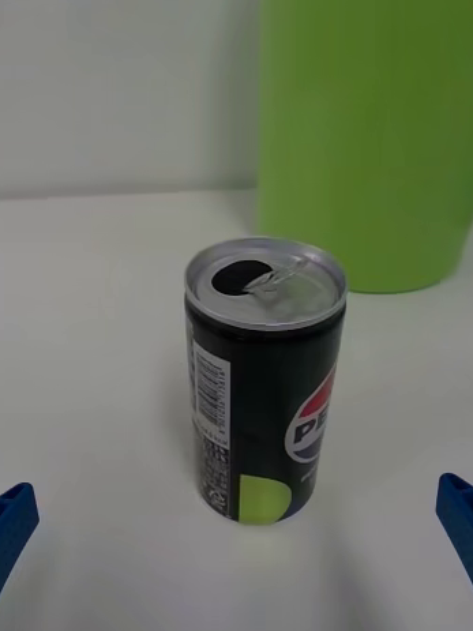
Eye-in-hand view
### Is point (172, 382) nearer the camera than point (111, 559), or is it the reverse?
Point (111, 559)

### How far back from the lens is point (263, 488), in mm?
194 mm

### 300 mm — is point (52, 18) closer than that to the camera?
No

